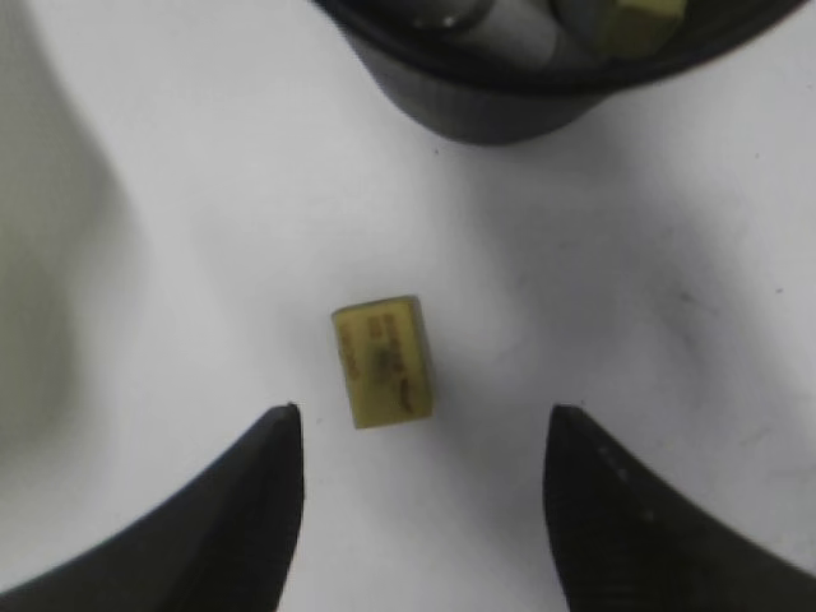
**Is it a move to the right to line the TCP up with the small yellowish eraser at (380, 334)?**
no

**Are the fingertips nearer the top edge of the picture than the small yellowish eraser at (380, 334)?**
no

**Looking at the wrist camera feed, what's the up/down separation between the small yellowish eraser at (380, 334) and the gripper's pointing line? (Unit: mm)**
4 up

